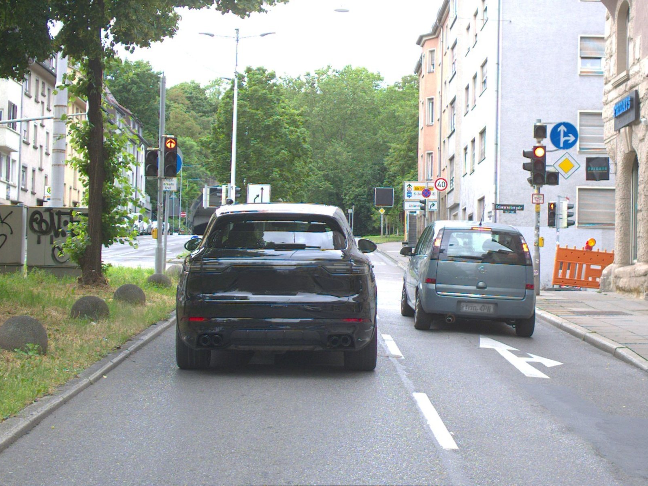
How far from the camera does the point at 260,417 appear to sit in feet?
34.9

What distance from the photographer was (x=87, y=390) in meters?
11.7

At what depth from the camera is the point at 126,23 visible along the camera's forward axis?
20.3 metres

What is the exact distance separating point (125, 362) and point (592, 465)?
233 inches

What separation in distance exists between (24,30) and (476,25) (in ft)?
157

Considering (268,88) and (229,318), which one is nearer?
(229,318)

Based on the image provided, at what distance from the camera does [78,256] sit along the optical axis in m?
25.5

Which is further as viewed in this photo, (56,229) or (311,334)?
(56,229)

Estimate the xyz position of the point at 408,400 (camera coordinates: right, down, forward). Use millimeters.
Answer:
(717, 1328, 11757)

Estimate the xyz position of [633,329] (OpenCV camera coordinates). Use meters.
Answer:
(4.52, 1.25, 20.23)

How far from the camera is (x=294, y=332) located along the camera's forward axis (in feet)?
41.6

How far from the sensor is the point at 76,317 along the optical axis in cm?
1714

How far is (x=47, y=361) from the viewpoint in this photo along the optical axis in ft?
42.1

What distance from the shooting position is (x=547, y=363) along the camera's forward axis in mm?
16038

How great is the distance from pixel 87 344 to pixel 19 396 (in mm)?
3655

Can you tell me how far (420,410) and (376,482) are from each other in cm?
308

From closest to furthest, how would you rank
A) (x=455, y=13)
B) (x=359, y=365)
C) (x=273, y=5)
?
(x=359, y=365) < (x=273, y=5) < (x=455, y=13)

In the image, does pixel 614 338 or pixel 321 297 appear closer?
pixel 321 297

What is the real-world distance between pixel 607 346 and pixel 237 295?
7.66 m

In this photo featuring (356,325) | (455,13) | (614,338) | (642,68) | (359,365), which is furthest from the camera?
(455,13)

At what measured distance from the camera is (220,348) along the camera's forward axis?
1327cm

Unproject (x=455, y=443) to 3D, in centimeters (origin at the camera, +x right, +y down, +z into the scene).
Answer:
(90, 137, 956)

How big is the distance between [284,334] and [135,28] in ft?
28.6
